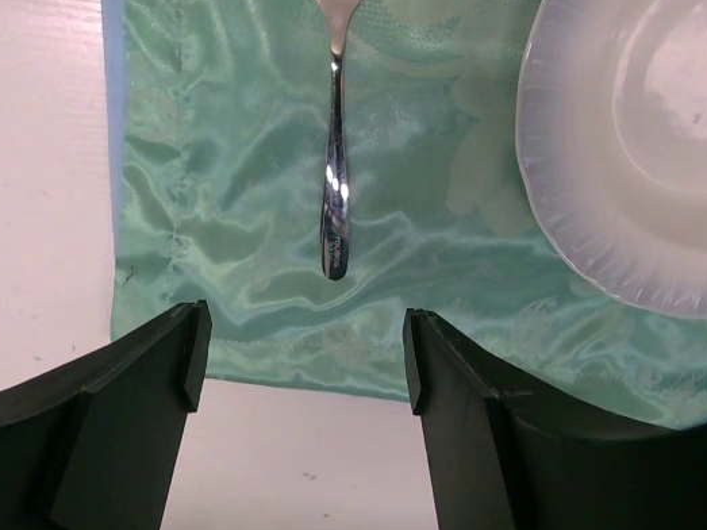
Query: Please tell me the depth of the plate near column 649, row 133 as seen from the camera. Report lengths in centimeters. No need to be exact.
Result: Roughly 24cm
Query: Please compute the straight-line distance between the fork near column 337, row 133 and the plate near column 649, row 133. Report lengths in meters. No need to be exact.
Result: Roughly 0.14m
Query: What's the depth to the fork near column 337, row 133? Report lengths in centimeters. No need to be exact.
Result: Roughly 25cm
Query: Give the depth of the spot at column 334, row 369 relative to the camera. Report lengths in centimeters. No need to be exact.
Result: Roughly 30cm
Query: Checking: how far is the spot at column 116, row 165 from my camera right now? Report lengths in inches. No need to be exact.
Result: Roughly 10in
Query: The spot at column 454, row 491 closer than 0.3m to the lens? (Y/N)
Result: Y
